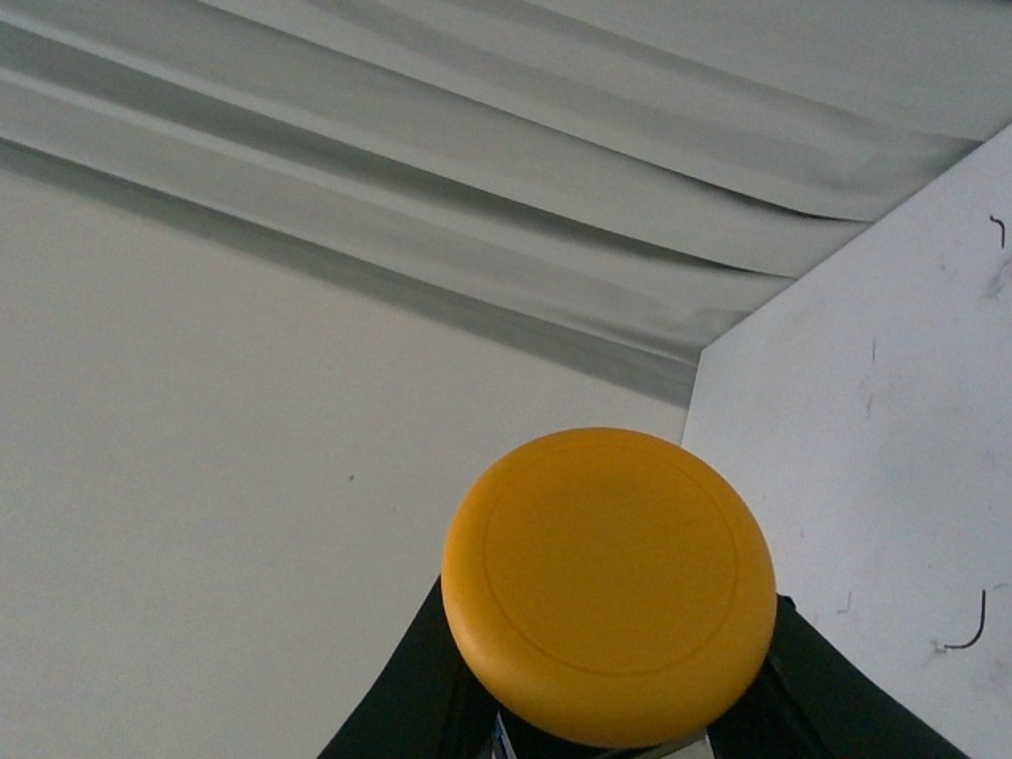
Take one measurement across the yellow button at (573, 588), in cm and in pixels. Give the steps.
Actual span ≈ 3.6 cm
Edges: (443, 588), (774, 588)
Span in the image = 774 - 443 = 331 px
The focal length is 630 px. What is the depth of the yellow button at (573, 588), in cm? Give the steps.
Depth = focal length × actual span / span in the image = 630 × 3.6 / 331 = 6.9 cm
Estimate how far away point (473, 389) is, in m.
0.878
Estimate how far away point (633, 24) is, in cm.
40.7
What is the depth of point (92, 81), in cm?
63.3
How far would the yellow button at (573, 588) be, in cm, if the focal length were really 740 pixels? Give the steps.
Depth = focal length × actual span / span in the image = 740 × 3.6 / 331 = 8.0 cm
